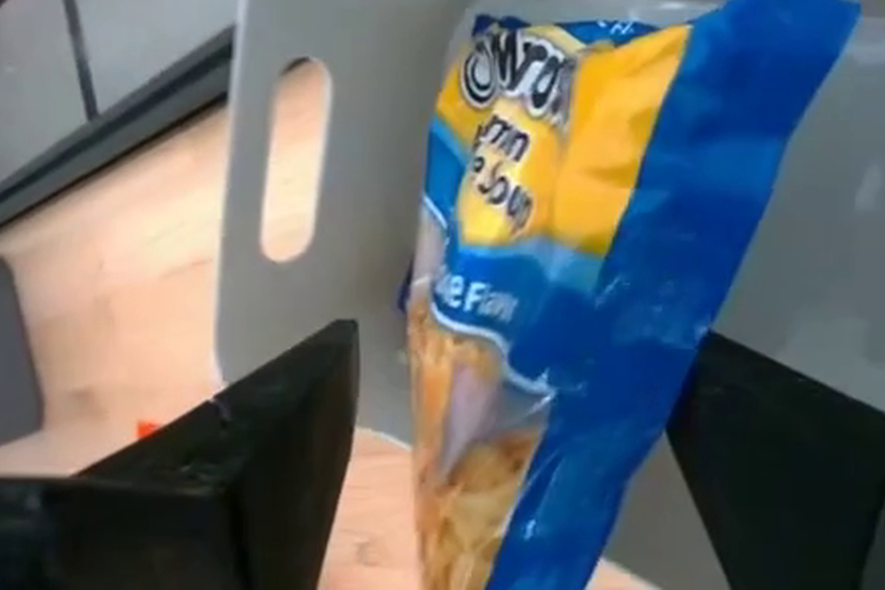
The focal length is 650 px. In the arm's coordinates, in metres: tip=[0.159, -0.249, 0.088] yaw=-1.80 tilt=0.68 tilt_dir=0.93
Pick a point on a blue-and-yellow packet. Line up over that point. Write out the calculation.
Blue-and-yellow packet: pixel (578, 271)
Going straight down, the gripper lands at: (502, 342)
Gap right in the image ≈ 0.022 m
Gap up in the image ≈ 0.016 m
Image right, in the arm's axes = (cos(yaw), sin(yaw)) = (cos(-1.80), sin(-1.80)) = (-0.227, -0.974)
Image up, in the arm's axes = (-sin(yaw), cos(yaw)) = (0.974, -0.227)
Move = gap right × image right + gap up × image up = 0.022 × (-0.227, -0.974) + 0.016 × (0.974, -0.227) = (0.011, -0.025) m
Target = tip + move = (0.159, -0.249) + (0.011, -0.025) = (0.170, -0.274) m
Length of the move = √(0.011² + (-0.025)²) = 0.027 m
Lined up before moving (within 0.02 m)? 0.027 ≥ 0.02, so no
